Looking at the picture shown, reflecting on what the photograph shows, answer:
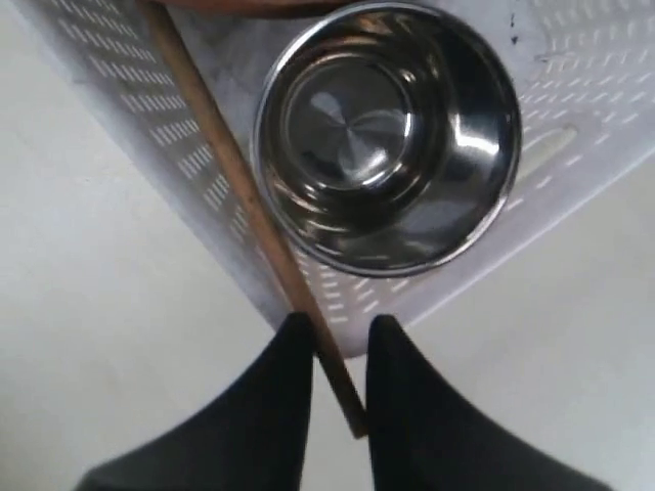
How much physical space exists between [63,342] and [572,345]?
0.221 metres

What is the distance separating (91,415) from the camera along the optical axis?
215 mm

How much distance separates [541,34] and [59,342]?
229mm

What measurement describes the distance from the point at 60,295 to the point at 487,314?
179mm

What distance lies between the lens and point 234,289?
21.0 centimetres

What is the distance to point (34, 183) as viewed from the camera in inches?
7.62

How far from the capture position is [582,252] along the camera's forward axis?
0.734 feet

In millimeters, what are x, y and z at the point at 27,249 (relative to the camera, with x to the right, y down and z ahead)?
(-117, 9, 198)

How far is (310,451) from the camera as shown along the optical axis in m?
0.230

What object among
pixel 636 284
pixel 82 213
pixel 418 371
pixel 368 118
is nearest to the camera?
pixel 418 371

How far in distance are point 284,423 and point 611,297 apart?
0.206 metres

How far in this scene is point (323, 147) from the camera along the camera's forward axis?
0.168 meters

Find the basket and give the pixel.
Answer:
[573,114]

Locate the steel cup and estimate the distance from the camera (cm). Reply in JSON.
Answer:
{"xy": [385, 133], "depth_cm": 16.5}

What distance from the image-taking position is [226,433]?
0.067 meters

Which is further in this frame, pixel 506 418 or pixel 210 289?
pixel 506 418

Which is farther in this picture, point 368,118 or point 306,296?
point 368,118

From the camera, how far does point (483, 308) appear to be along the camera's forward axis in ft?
0.736

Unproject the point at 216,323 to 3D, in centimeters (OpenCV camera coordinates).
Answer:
(-4.6, 4.1, 21.3)
